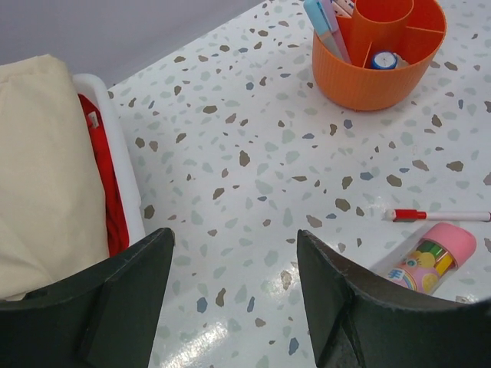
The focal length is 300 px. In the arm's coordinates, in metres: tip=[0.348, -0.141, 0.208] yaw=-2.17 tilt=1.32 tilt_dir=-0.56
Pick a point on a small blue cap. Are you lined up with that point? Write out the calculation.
Small blue cap: at (383, 60)
Spot straight below the gripper: (266, 292)
Error right in the image: about 0.145 m
Error up in the image: about 0.232 m
Image right, in the arm's axes = (cos(yaw), sin(yaw)) = (cos(-2.17), sin(-2.17)) = (-0.564, -0.826)
Image up, in the arm's axes = (-sin(yaw), cos(yaw)) = (0.826, -0.564)
Move = error right * image right + error up * image up = 0.145 * (-0.564, -0.826) + 0.232 * (0.826, -0.564) = (0.110, -0.251) m
Goal = tip + move = (0.348, -0.141) + (0.110, -0.251) = (0.458, -0.392) m
Length of the move = sqrt(0.110^2 + (-0.251)^2) = 0.274 m
Lined up (within 0.02 m)? 0.274 >= 0.02, so no
